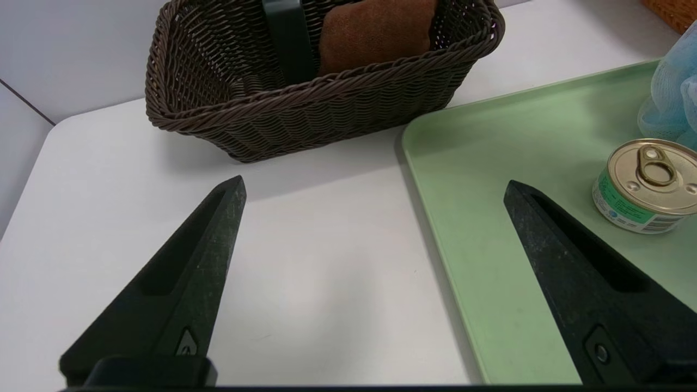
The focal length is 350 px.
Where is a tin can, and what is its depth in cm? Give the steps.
Pixel: (646, 185)
Edges: (644, 139), (644, 233)
Span in pixels = 233 - 139 = 94 px
Physical span ≈ 7.2 cm
Depth = focal length × physical span / span in pixels = 350 × 7.2 / 94 = 26.8 cm
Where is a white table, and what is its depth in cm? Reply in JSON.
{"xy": [304, 273], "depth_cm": 29.2}
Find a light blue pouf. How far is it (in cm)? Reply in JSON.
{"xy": [673, 103], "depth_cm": 26.8}
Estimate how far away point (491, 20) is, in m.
0.276
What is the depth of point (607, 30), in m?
0.397
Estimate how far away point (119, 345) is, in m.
0.060
